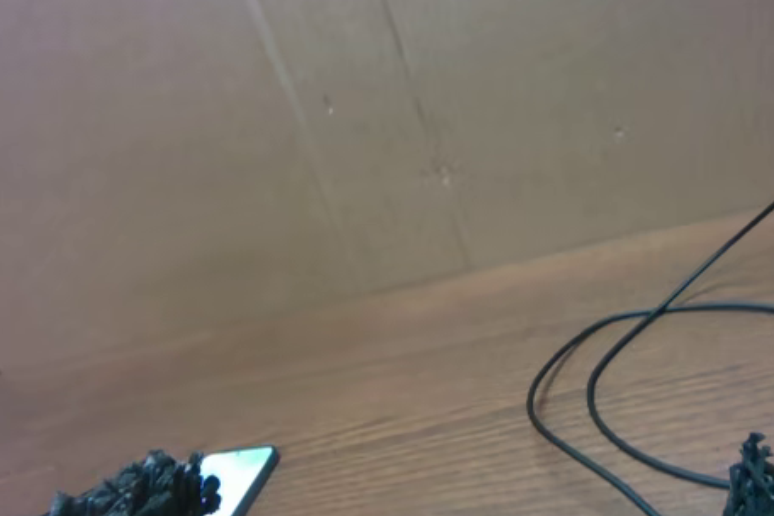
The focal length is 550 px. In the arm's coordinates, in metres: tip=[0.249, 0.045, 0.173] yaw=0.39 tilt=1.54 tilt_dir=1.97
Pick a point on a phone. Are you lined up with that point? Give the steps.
Phone: pixel (243, 465)
Where the gripper would land if lowered straight down: below the picture
Offset right in the picture ≈ -0.245 m
Offset up in the picture ≈ 0.258 m
Picture right, in the arm's axes = (cos(yaw), sin(yaw)) = (cos(0.39), sin(0.39)) = (0.925, 0.380)
Picture up, in the arm's axes = (-sin(yaw), cos(yaw)) = (-0.380, 0.925)
Move = offset right × picture right + offset up × picture up = -0.245 × (0.925, 0.380) + 0.258 × (-0.380, 0.925) = (-0.325, 0.146) m
Target = tip + move = (0.249, 0.045) + (-0.325, 0.146) = (-0.076, 0.191) m
Length of the move = √((-0.325)² + 0.146²) = 0.356 m
Lined up (within 0.02 m)? 0.356 ≥ 0.02, so no
